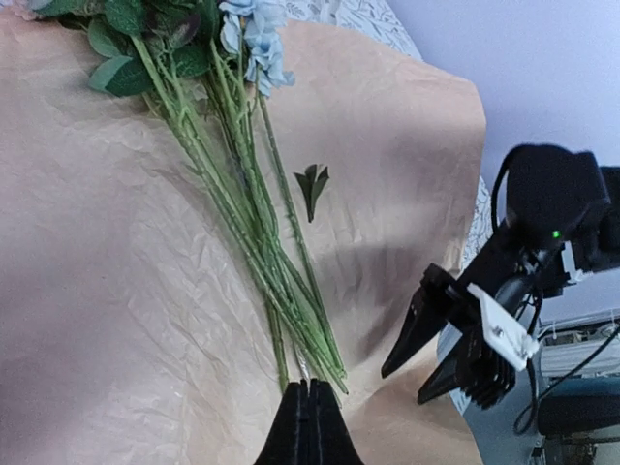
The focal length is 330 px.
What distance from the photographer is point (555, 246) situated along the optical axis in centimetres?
19.2

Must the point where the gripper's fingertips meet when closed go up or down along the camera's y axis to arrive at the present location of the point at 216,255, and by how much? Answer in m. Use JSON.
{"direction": "up", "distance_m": 0.032}

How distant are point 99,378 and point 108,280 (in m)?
0.058

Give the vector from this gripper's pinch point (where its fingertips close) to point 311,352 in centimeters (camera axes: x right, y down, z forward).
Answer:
(0.3, 5.0, 16.3)

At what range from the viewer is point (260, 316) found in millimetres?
239

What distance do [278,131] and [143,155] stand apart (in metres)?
0.130

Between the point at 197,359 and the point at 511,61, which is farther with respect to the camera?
the point at 511,61

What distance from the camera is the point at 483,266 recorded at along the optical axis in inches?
9.20

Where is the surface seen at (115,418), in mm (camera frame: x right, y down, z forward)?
(-102, 101, 136)

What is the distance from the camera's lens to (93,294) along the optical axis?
0.161 meters

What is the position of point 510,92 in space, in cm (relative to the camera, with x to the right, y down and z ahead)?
(43.2, -28.9, 57.2)

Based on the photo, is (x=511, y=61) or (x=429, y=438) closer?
(x=429, y=438)

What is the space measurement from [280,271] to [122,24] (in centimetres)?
21.4

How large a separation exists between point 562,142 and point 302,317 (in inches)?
25.49

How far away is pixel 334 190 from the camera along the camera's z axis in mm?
316

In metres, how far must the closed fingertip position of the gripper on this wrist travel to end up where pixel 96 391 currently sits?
0.125

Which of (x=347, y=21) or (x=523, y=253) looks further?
(x=347, y=21)

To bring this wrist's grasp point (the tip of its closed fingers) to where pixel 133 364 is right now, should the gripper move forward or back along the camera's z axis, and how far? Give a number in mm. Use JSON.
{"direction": "forward", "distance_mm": 65}

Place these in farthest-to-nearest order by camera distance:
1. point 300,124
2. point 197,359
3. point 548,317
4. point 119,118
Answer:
point 548,317 → point 300,124 → point 119,118 → point 197,359

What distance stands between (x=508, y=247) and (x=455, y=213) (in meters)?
0.095

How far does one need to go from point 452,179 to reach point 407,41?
467mm

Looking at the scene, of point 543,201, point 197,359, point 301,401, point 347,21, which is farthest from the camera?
point 347,21

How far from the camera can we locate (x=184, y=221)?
0.221 metres

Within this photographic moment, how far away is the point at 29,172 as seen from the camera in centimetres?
15.8

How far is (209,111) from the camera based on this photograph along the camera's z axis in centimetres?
25.0

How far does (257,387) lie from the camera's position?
8.63 inches

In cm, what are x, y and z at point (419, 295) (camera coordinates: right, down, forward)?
(9.1, 5.5, 25.1)
